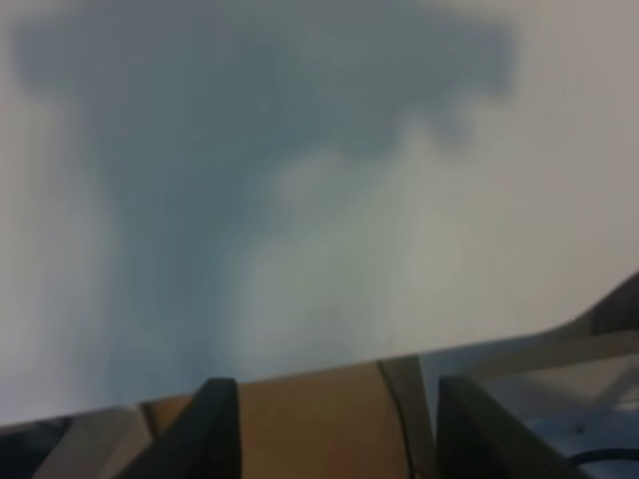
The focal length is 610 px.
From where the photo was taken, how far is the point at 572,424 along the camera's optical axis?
1.579ft

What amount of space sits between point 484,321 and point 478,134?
3.37 inches

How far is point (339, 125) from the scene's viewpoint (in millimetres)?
256

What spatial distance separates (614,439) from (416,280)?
30.7 centimetres

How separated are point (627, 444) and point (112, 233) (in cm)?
41.7

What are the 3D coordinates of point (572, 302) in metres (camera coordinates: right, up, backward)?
(0.112, -0.029, -0.270)

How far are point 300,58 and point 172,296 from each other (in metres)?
0.126

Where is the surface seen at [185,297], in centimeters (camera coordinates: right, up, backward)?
(-6.3, -2.9, -28.9)

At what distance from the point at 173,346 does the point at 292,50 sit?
15.1 cm

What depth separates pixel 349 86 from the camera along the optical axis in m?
0.251

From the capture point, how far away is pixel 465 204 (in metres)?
0.262

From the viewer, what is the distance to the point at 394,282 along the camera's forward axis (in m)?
0.276

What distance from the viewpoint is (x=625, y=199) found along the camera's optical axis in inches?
9.99

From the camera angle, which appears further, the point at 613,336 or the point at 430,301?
the point at 613,336

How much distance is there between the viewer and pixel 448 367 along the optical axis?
53.5cm

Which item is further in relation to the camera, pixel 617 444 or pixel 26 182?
pixel 617 444

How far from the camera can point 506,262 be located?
0.268m

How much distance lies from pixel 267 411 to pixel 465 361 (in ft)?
2.003

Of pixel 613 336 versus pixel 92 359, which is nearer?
pixel 92 359

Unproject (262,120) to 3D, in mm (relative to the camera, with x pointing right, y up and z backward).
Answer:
(-24, 50, -259)

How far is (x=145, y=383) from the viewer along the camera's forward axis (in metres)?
0.306
